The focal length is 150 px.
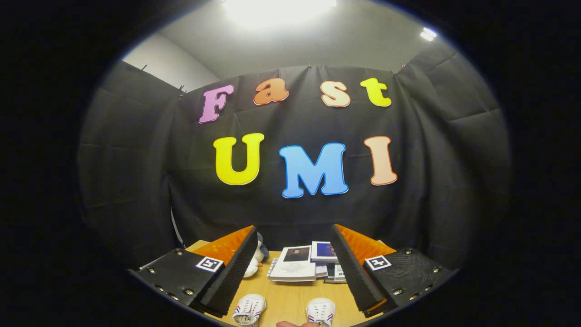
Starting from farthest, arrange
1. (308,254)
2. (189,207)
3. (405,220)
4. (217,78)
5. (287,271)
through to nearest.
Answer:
(217,78) → (189,207) → (405,220) → (308,254) → (287,271)

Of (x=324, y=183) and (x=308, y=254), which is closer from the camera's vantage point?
(x=308, y=254)

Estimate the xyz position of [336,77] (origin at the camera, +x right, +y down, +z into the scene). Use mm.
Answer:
(294, -759, 849)

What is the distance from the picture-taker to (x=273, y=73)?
908mm

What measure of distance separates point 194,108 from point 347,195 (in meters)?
1.37

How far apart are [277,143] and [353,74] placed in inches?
33.12

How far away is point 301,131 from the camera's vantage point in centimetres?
82.2

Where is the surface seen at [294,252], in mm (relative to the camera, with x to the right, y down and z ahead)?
(-6, 426, 573)

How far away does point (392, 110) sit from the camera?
2.550ft

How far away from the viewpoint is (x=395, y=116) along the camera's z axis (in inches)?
30.32

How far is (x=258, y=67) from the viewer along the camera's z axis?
5.995 ft

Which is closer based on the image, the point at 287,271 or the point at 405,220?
the point at 287,271

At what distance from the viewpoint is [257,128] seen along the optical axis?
0.85 m

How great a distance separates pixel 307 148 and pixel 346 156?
0.727ft

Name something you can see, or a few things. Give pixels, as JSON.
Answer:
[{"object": "wooden table", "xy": [286, 302]}]

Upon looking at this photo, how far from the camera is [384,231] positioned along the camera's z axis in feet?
2.39

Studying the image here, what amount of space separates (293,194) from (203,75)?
2463 millimetres

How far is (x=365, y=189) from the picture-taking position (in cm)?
75.7
